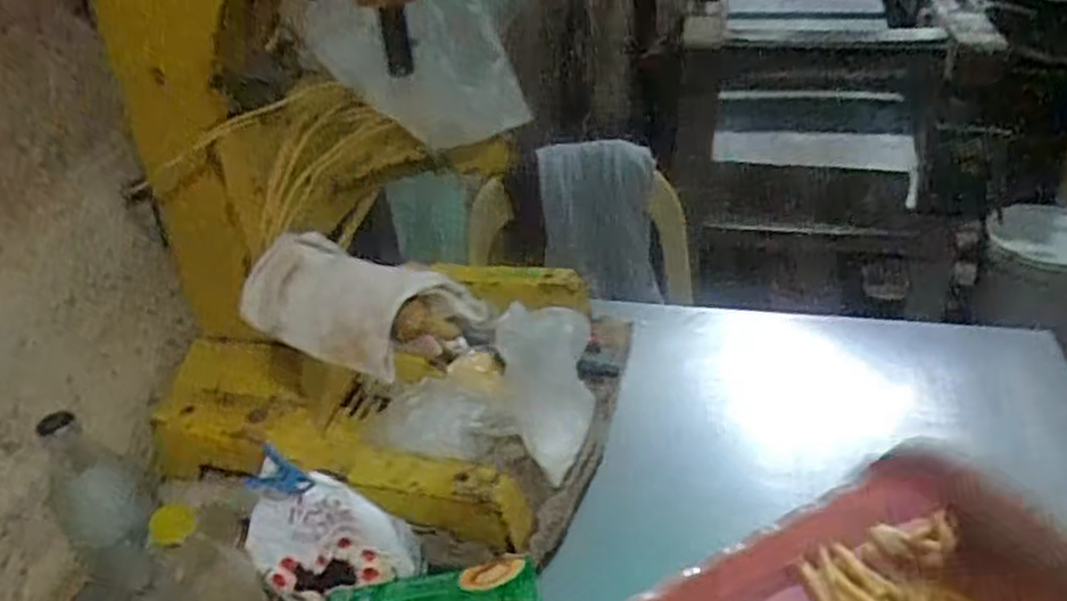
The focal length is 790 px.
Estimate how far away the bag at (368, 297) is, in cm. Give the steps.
Edges: (270, 245), (491, 321)
Physical span ≈ 17.3 cm
Apparent span = √((491 - 270)² + (321 - 245)²) = 234 px
Depth = focal length · physical span / apparent span = 790 · 17.3 / 234 = 58.4 cm
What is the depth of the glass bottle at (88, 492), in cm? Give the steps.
Edges: (64, 410), (142, 595)
Physical span ≈ 16.6 cm
Apparent span = √((142 - 64)² + (595 - 410)²) = 201 px
Depth = focal length · physical span / apparent span = 790 · 16.6 / 201 = 65.2 cm
